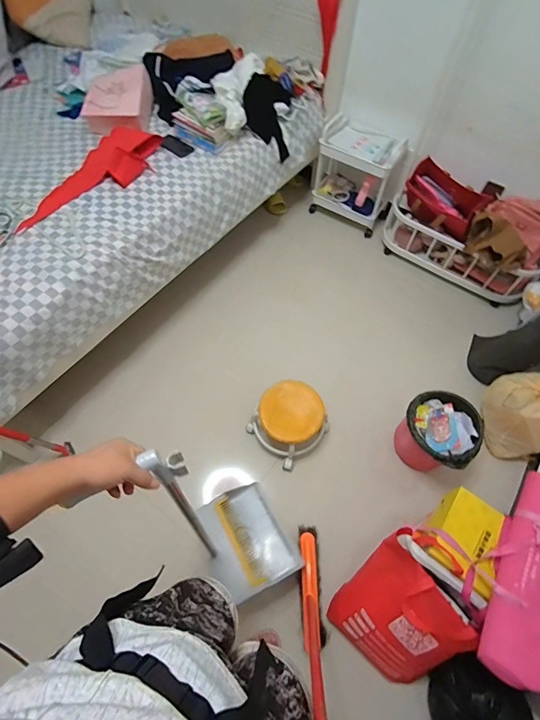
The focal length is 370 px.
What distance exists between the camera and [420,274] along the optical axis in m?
2.168

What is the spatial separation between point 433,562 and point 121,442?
994mm

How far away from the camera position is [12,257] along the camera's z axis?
3.961ft

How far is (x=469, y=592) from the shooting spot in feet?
3.207

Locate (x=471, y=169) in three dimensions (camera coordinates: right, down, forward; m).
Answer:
(1.064, -1.004, 1.930)

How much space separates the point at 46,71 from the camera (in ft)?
6.548

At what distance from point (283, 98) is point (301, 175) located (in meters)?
0.618

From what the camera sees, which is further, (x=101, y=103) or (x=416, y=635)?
(x=101, y=103)

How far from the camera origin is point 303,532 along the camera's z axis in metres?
1.270

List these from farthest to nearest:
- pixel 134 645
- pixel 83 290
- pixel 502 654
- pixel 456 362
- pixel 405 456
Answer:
1. pixel 456 362
2. pixel 405 456
3. pixel 83 290
4. pixel 502 654
5. pixel 134 645

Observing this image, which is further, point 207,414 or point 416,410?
point 207,414

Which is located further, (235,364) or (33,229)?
(235,364)

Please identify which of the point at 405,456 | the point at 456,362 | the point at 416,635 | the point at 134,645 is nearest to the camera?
the point at 134,645

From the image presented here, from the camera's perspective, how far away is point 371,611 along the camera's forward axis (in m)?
1.102

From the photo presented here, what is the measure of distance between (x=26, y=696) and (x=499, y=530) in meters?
1.210

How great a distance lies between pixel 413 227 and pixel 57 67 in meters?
2.128

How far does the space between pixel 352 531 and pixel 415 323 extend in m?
1.259

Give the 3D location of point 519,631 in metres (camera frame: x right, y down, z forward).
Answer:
(0.595, 0.650, 0.873)

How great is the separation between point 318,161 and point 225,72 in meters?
0.695

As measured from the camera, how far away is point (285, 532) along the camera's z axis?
1.232 meters

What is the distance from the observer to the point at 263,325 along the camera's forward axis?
5.777ft

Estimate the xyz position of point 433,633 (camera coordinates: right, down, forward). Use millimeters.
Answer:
(444, 741, 989)

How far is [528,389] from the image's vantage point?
1.409 meters
